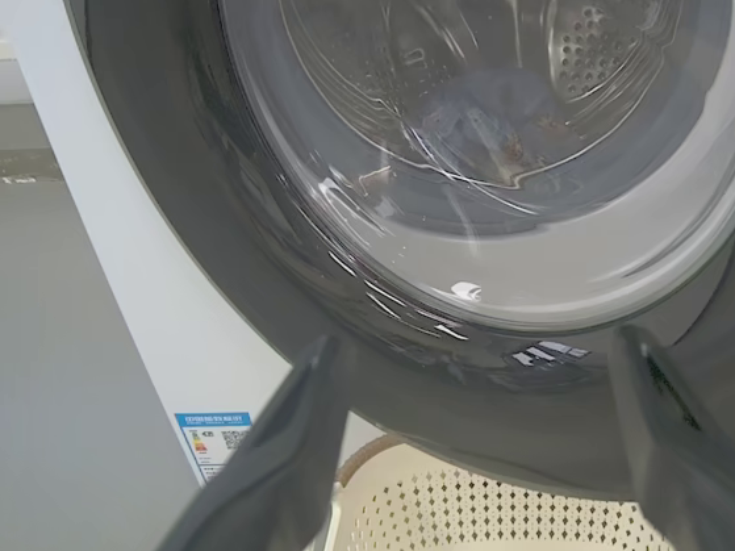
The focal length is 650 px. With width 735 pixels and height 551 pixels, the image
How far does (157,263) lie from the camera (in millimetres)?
489

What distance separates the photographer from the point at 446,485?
0.549m

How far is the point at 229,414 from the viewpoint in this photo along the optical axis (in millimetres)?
582

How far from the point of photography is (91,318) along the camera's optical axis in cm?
90.3

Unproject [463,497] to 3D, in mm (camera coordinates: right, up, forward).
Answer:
(83, -191, 554)

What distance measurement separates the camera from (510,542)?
56.6 cm

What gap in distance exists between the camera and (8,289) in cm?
98.1

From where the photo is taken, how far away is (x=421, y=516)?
1.852 ft

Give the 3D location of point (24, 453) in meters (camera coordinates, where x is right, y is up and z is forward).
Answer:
(-0.351, -0.184, 0.754)

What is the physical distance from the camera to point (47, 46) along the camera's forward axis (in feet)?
1.327

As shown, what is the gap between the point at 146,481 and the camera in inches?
27.26
